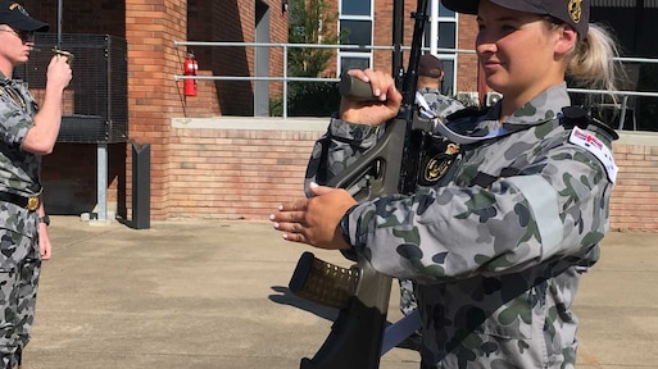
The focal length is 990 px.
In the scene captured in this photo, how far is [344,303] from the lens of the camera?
1.97 metres

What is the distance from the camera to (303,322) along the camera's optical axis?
271 inches

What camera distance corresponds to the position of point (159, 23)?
12722 millimetres

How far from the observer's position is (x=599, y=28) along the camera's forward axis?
7.14 feet

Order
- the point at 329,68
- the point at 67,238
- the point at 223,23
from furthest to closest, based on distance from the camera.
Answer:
the point at 329,68 > the point at 223,23 > the point at 67,238

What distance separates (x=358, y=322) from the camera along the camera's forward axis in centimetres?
198

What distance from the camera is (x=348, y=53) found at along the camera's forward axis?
82.9ft

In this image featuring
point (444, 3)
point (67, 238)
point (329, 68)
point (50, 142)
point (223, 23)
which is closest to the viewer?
point (444, 3)

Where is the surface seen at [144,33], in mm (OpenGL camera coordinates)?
(-2338, 1906, -12747)

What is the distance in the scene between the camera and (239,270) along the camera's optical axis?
29.8 feet

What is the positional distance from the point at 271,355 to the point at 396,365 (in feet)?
2.55

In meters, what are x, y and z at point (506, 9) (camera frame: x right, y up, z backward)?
(0.35, 0.34, -1.94)

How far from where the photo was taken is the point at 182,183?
13.1 meters

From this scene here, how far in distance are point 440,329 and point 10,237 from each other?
8.71 feet

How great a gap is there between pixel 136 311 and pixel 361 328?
17.8 feet

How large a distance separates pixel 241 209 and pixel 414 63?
10.7 meters

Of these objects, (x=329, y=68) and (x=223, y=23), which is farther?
(x=329, y=68)

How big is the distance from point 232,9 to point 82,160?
4.37 m

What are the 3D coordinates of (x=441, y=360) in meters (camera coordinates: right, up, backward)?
(0.23, -0.35, -1.96)

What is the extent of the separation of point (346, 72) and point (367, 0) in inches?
975

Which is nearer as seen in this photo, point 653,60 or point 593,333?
point 593,333

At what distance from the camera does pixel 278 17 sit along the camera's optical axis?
22080 millimetres

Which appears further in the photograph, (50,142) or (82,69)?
(82,69)
